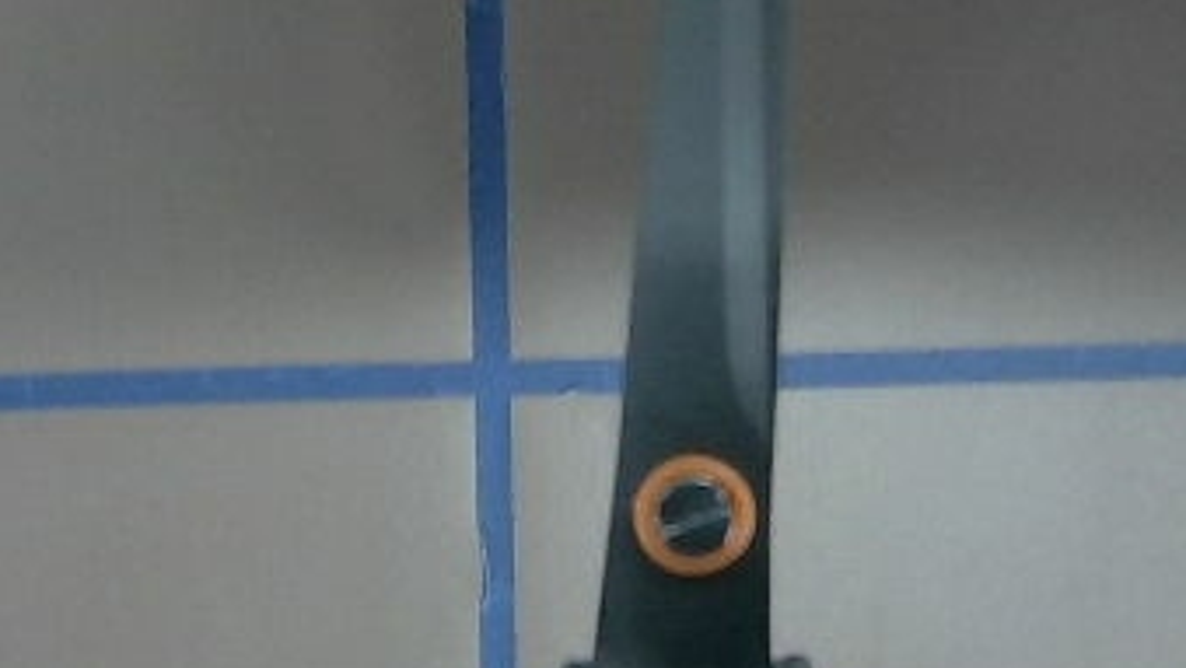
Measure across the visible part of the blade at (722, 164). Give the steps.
True size ≈ 1.1 cm
Edges: (647, 162), (780, 166)
Size in the image = sqrt((780 - 647)^2 + (166 - 162)^2) = 133 px
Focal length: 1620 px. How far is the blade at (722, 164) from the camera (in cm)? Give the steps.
Depth = focal length * true size / size in the image = 1620 * 1.1 / 133 = 13.4 cm
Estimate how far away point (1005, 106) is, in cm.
43.0
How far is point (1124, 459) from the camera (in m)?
0.449
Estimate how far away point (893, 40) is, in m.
0.425
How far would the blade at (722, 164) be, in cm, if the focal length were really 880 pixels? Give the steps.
Depth = focal length * true size / size in the image = 880 * 1.1 / 133 = 7.3 cm
